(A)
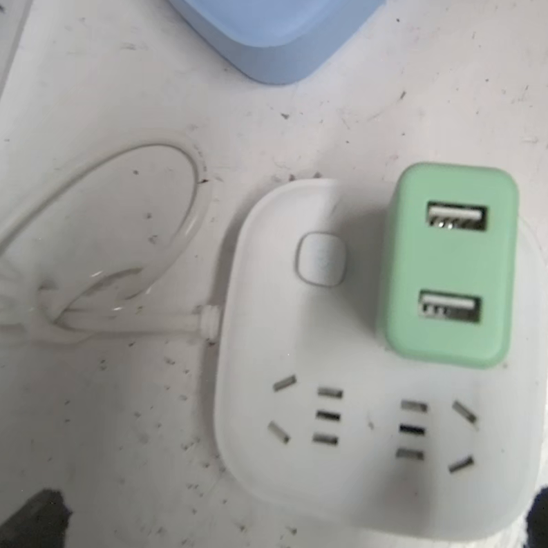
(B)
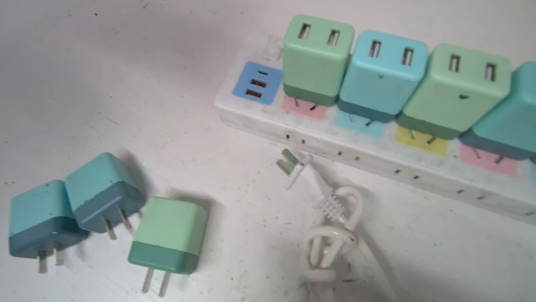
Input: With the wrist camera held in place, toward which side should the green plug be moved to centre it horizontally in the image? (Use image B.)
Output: Right.
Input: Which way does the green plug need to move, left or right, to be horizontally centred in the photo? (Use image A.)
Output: Left.
